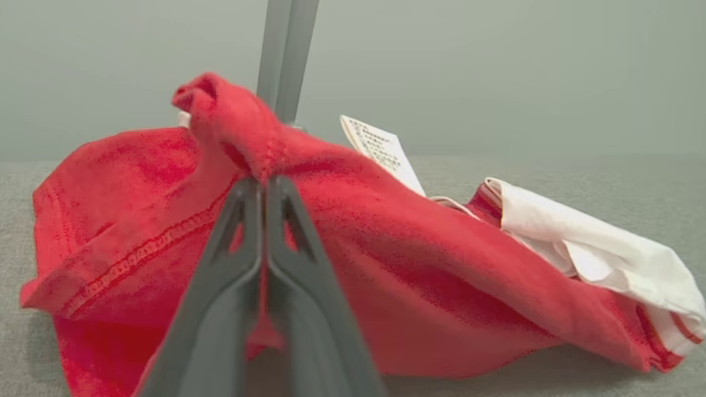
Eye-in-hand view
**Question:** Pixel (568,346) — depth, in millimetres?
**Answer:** 278

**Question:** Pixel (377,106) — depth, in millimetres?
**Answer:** 743

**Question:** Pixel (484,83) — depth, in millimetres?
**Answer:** 788

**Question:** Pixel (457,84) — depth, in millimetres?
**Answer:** 769

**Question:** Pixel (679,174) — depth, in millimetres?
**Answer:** 568

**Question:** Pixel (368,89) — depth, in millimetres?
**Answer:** 719

